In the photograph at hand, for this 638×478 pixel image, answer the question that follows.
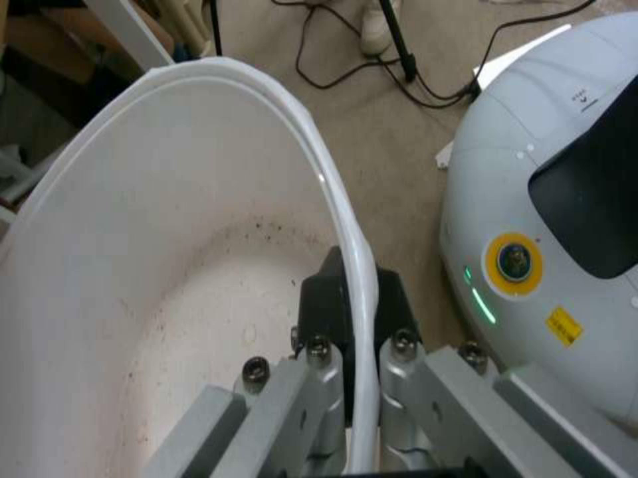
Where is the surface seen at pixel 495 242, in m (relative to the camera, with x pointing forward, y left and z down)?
(0.567, -0.311, 0.005)

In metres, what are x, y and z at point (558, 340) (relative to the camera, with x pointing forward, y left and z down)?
(0.501, -0.375, 0.120)

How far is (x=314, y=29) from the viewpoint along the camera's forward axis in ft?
4.21

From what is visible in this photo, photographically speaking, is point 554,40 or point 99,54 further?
point 99,54

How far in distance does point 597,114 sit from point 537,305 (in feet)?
0.94

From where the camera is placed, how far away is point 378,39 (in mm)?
1120

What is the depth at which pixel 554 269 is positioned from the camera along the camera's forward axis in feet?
1.71

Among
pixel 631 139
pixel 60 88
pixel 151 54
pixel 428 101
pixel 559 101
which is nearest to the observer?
pixel 631 139

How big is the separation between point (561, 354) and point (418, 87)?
2.438ft

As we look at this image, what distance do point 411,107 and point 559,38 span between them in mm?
419

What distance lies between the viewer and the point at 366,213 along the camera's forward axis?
0.95 meters

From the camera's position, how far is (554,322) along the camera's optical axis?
0.51 m

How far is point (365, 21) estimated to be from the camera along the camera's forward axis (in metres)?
1.14

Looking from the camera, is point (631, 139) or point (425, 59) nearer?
point (631, 139)

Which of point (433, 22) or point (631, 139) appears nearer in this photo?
point (631, 139)

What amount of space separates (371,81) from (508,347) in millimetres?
789

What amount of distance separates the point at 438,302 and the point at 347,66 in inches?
28.15

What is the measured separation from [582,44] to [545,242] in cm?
33.4

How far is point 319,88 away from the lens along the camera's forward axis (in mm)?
1171

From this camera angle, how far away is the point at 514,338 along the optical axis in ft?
1.80

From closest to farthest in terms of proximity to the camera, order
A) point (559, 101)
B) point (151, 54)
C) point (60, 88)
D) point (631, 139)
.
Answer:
1. point (631, 139)
2. point (559, 101)
3. point (151, 54)
4. point (60, 88)

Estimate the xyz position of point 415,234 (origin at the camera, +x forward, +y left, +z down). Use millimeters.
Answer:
(887, -265, -8)

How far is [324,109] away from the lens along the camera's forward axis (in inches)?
44.57
